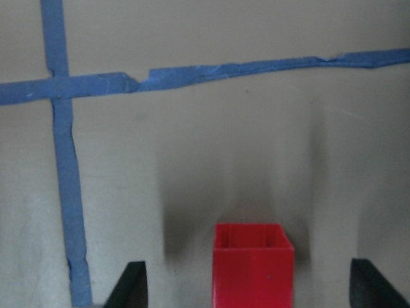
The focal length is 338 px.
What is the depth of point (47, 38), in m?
0.15
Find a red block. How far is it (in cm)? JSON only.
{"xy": [253, 270], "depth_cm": 12.9}
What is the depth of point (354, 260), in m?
0.14
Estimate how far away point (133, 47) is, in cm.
15.5
